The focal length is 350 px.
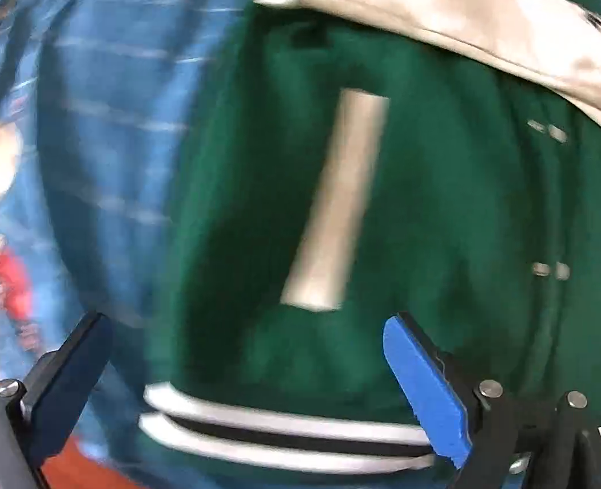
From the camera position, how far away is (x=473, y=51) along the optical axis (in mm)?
247

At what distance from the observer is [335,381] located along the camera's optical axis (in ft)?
0.651

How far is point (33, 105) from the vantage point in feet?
0.736

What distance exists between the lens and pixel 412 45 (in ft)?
0.829

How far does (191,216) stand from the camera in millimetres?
213

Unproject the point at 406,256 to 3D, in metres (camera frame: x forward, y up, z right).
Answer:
(0.216, -0.009, 0.068)

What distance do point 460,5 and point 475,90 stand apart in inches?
3.65

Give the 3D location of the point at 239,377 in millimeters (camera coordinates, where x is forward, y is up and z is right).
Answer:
(196, -79, -33)

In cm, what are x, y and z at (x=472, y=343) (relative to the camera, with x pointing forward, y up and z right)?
(20.3, -6.5, 11.4)

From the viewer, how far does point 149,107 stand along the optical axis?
0.235 metres

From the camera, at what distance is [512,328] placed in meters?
0.209

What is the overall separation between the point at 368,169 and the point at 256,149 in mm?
77

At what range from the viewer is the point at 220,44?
0.810 ft

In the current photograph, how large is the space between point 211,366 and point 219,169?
0.393 ft

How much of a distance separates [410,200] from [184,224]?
0.150 m

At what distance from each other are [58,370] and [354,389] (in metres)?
0.167

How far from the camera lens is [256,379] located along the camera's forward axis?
196mm

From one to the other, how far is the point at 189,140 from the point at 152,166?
33 millimetres
